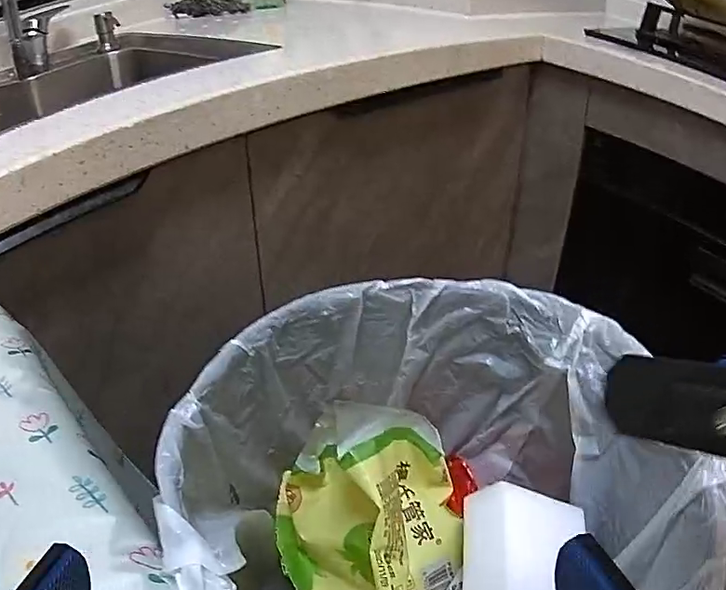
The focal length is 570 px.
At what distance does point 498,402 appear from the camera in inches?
13.80

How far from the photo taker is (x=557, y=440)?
326mm

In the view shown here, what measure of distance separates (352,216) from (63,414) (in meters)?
0.44

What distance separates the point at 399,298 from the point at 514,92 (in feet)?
1.94

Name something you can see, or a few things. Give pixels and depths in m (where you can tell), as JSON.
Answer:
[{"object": "lined trash bin", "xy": [670, 516], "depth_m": 0.227}, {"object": "yellow wrapper", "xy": [372, 534]}]

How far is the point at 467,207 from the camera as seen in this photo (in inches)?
32.38

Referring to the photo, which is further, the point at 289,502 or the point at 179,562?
the point at 289,502

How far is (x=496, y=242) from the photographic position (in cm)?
94.1

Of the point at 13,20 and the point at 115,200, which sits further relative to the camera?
the point at 13,20

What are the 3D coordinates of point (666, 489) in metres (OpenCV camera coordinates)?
(0.154, 0.091, 0.246)

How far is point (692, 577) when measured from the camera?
7.22 inches

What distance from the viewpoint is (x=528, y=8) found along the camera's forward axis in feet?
3.03

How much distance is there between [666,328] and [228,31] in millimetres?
783

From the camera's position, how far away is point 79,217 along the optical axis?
38.9 centimetres

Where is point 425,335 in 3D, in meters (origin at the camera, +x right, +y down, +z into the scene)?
(0.037, 0.023, 0.332)

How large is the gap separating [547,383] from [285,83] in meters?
0.34

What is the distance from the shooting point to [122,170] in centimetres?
40.1

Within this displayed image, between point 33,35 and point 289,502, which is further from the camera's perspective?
point 33,35
